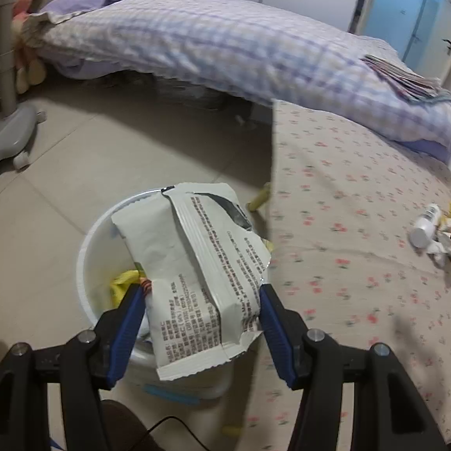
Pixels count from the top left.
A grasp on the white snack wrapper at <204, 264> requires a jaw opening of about 6.6 centimetres.
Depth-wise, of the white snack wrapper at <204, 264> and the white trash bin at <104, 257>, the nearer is the white snack wrapper.
